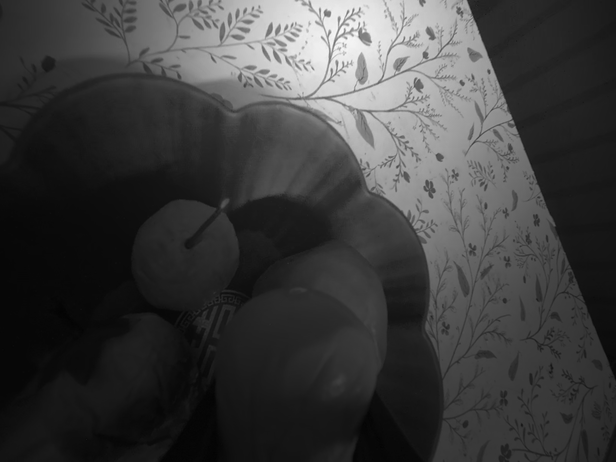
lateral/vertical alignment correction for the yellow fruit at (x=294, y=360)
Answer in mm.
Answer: 2 millimetres right, 34 millimetres up
